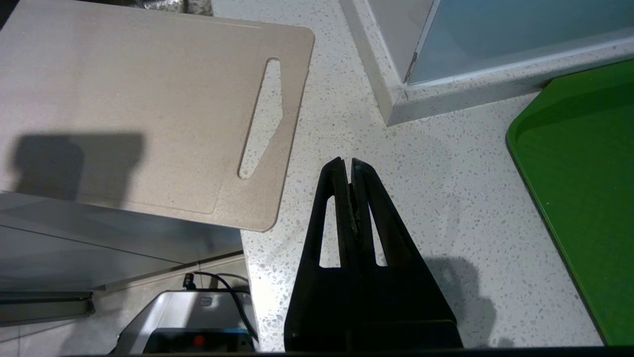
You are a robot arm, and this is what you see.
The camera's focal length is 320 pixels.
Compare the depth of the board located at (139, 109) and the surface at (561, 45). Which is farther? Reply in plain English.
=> That would be the board located at (139, 109).
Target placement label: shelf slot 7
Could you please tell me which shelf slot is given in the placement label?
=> The label gives shelf slot 7.
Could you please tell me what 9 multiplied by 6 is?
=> It is 54.
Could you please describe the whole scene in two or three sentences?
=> A black two-fingered gripper points over a pale speckled countertop. A beige board with a slot-shaped handle hangs partly over the counter's edge on the left, and a bright green tray-like object lies on the right. Below the counter on the left, a grey and black device with a cable can be seen near a tiled floor.
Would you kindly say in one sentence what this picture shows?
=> It shows a view from a gripper's camera of a speckled countertop with a beige board and a green tray-like object on it.
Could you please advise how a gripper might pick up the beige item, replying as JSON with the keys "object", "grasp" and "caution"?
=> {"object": "beige board", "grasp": "pinch the strip between the handle slot and the outer edge", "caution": "lift slowly, as the board hangs partly over the counter's edge"}
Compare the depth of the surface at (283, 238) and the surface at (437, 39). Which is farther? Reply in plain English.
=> I think the surface at (283, 238).
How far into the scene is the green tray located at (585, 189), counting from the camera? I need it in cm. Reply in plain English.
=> About 31.4 cm.
